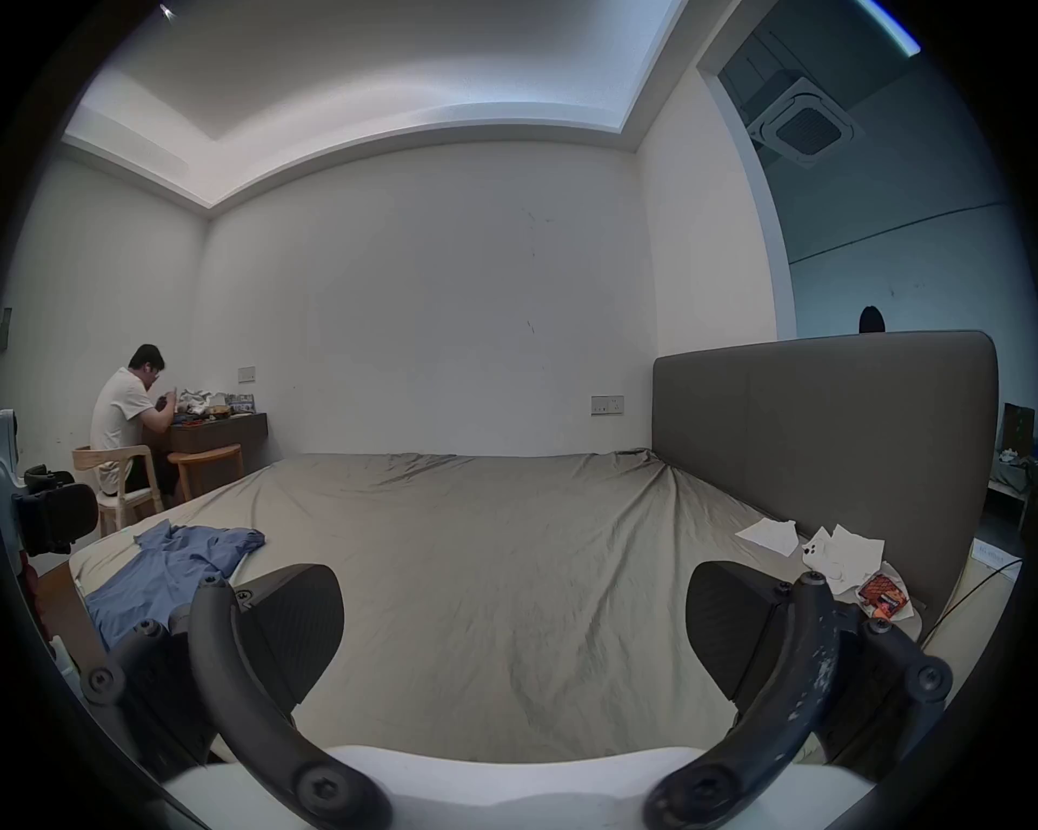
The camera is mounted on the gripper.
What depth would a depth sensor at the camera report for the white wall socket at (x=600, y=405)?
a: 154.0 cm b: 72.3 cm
a
